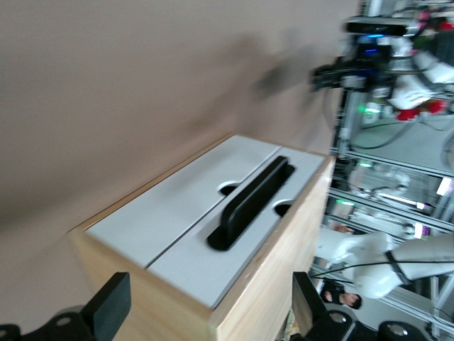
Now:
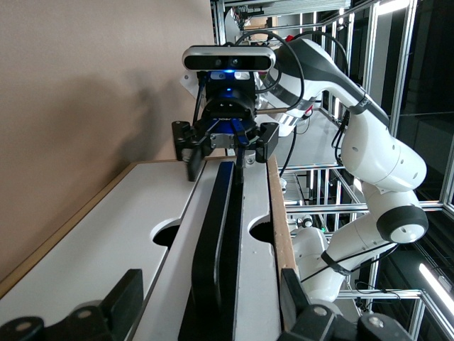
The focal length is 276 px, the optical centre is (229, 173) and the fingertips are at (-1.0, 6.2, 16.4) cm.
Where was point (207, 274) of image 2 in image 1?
[227, 215]
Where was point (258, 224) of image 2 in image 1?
[284, 204]
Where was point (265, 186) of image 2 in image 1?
[304, 181]
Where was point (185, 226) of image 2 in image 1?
[240, 189]
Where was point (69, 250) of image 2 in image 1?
[175, 180]
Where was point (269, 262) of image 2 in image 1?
[271, 225]
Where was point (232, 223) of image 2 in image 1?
[264, 197]
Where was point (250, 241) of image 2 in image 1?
[269, 211]
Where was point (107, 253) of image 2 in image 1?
[193, 189]
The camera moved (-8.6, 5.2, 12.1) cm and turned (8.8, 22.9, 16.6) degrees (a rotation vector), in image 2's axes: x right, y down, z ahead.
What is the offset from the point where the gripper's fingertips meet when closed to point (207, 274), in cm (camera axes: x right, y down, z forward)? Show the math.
Same point in image 1: (227, 215)
Lens distortion: small
Corrected for the turn = (227, 215) rotated by (-8.8, -22.9, -16.6) degrees = (130, 281)
Shift in x = 130 - 207 = -77 px
Pixels from centre = 130 - 229 = -99 px
Depth = (focal length * move right - pixels from centre * move ahead) / shift = (276 * (-8.6) - (-99) * 12.1) / (-77) = (-2373.6 - (-1197.9)) / (-77) = -1175.7 / (-77) = 15.3 cm
Right of the camera = (x - centre x) * depth / focal length = (207 - 229) * 15.3 / 276 = -1.2 cm
Down from the camera = (y - centre y) * depth / focal length = (274 - 173) * 15.3 / 276 = 5.6 cm
Offset = (right, down, depth) - fingertips = (-1.2, 5.6, 15.3) - (-1.0, 6.2, 16.4) = (-0.2, -0.6, -1.1) cm
Between the fingers? yes
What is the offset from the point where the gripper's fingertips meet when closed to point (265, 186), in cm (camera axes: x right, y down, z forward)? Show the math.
Same point in image 1: (304, 181)
Lens distortion: small
Corrected for the turn = (304, 181) rotated by (-8.8, -22.9, -16.6) degrees = (199, 217)
Shift in x = 199 - 265 = -66 px
Pixels from centre = 199 - 229 = -30 px
Depth = (focal length * move right - pixels from centre * move ahead) / shift = (276 * (-8.6) - (-30) * 12.1) / (-66) = (-2373.6 - (-363)) / (-66) = -2010.6 / (-66) = 30.5 cm
Right of the camera = (x - centre x) * depth / focal length = (265 - 229) * 30.5 / 276 = 4.0 cm
Down from the camera = (y - centre y) * depth / focal length = (186 - 173) * 30.5 / 276 = 1.4 cm
Offset = (right, down, depth) - fingertips = (4.0, 1.4, 30.5) - (-1.0, 6.2, 16.4) = (5.0, -4.8, 14.1) cm
Between the fingers? no
